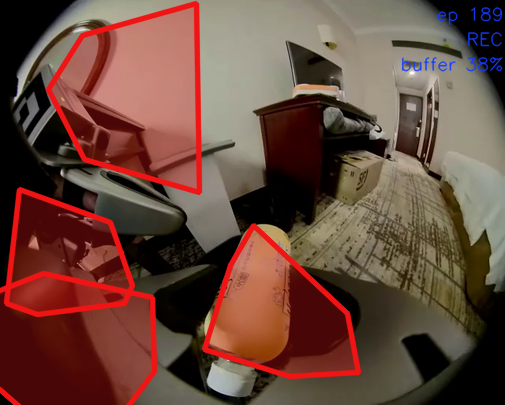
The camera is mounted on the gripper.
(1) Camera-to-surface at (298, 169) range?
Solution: 62.0 centimetres, roughly.
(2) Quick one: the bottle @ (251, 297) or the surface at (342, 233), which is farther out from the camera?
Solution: The surface at (342, 233) is the farther one.
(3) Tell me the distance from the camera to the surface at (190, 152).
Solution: The depth is 34.7 centimetres.
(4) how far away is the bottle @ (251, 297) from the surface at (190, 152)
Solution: Just about 41.8 centimetres.
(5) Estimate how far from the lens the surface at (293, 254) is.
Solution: It's 57.0 centimetres away.
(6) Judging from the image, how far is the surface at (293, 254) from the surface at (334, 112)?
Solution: Roughly 67.7 centimetres.
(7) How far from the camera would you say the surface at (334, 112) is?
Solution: I'd say 34.8 centimetres.
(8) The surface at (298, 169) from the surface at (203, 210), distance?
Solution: Somewhere around 53.1 centimetres.
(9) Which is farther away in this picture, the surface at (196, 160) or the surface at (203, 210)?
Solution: It would be the surface at (203, 210).
